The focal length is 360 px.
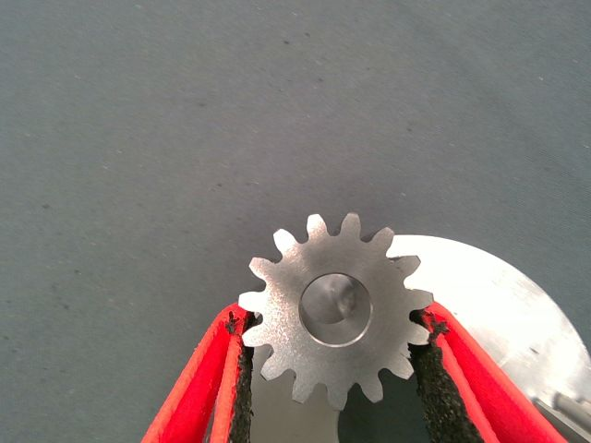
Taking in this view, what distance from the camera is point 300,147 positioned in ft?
0.444

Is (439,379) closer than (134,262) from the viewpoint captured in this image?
Yes

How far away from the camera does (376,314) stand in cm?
7.5

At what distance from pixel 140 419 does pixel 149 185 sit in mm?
89

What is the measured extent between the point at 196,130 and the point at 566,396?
16.6 centimetres

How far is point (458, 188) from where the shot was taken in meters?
0.135

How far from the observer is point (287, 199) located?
13.5 cm

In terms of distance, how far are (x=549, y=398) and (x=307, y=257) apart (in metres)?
0.115

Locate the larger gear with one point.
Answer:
[337,309]

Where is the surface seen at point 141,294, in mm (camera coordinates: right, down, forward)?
(-61, 30, 135)

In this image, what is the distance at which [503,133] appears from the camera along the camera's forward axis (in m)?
0.135

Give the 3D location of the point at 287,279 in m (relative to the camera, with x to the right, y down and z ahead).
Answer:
(-0.003, 0.013, 0.076)

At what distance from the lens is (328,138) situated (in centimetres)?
13.5

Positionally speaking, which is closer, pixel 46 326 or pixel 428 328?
pixel 428 328

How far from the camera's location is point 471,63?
0.136 meters

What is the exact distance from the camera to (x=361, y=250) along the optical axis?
0.076 metres

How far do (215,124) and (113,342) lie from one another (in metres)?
0.093
